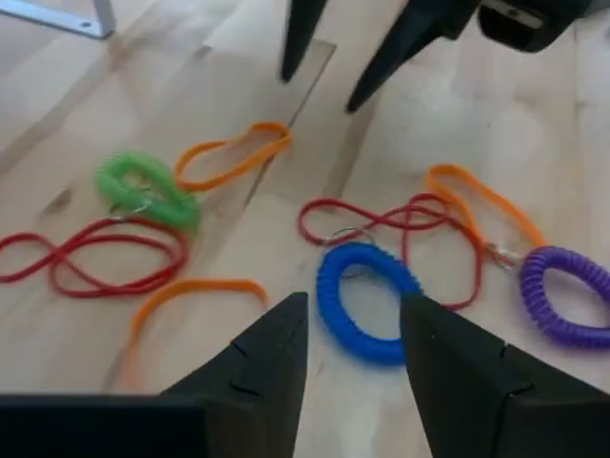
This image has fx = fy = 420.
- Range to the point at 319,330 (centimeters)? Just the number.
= 17.7
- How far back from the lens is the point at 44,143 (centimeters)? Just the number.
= 22.9
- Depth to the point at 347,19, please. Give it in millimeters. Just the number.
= 333
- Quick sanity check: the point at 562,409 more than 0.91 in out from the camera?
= Yes
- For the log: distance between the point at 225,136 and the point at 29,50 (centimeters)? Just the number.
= 15.1
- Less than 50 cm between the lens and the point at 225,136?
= Yes
